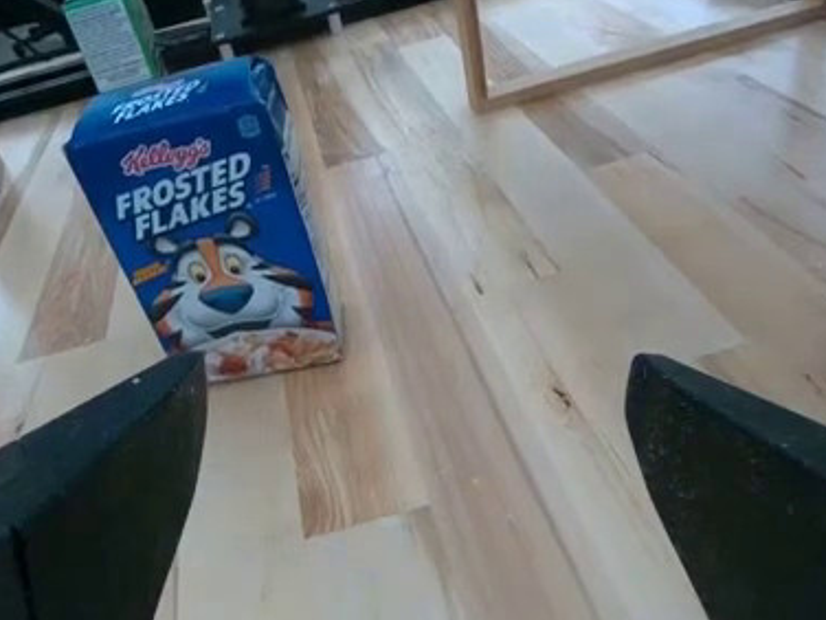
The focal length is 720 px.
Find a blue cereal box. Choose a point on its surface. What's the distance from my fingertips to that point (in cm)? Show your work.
Where the fingertips would meet: at (425, 386), depth ≈ 10.9 cm
Blue cereal box: at (183, 148), depth ≈ 25.0 cm
Ahead = object depth - fingertip depth = 25.0 - 10.9 = 14.1 cm
Right of the fingertips ≈ -7.1 cm
Down from the fingertips ≈ -5.9 cm
Total distance = sqrt(ahead^2 + right^2 + down^2) = sqrt(14.1^2 + (-7.1)^2 + (-5.9)^2) = 16.9 cm
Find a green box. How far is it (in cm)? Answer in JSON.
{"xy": [106, 9], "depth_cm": 47.6}
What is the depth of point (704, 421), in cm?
8.6
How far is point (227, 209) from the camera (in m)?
0.266
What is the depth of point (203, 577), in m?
0.233
